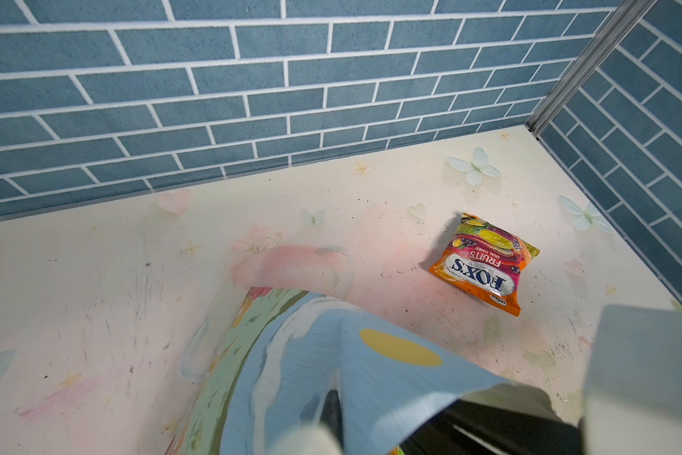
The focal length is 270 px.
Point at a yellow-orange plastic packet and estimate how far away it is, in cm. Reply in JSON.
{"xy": [481, 263], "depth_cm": 40.8}
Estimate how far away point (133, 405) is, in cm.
31.7
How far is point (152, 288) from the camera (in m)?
0.379
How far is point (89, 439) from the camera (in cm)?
29.8
